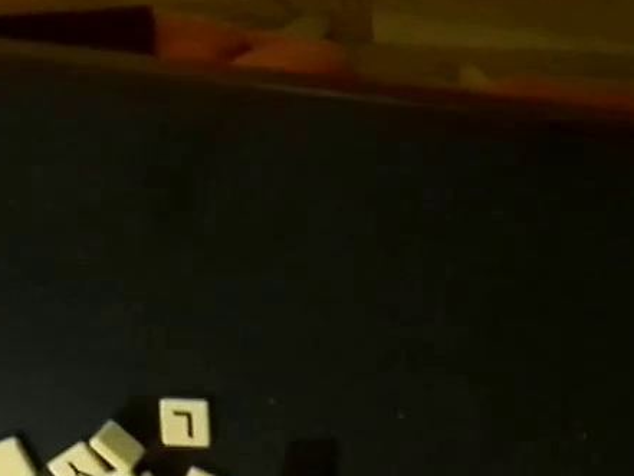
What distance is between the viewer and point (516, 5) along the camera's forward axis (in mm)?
1164

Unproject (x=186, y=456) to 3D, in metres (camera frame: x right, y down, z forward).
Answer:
(-0.052, 0.088, 0.425)

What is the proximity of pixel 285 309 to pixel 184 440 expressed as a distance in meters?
0.069

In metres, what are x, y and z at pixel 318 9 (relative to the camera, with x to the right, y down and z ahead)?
(0.004, -0.250, 1.203)

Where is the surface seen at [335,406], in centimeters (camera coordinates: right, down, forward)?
(0.7, 6.6, 40.8)

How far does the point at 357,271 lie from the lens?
0.393 meters

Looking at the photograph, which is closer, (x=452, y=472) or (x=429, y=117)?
(x=429, y=117)

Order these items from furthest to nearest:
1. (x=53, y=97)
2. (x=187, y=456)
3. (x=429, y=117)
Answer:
(x=187, y=456) > (x=53, y=97) > (x=429, y=117)

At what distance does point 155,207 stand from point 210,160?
0.092 ft

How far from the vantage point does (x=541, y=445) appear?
398mm

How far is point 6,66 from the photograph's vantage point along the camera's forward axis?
39.9 centimetres

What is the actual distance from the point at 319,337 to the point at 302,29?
2.797 feet

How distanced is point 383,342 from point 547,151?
3.71 inches

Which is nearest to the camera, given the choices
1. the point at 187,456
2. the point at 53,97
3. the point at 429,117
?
the point at 429,117

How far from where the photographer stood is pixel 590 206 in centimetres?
37.1

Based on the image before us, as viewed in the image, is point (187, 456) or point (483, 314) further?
point (187, 456)

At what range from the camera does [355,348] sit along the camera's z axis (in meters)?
0.401

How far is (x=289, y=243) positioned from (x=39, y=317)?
4.10 inches

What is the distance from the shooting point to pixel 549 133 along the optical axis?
367 millimetres

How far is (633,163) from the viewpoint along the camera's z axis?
365mm

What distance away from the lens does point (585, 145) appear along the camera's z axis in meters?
0.366
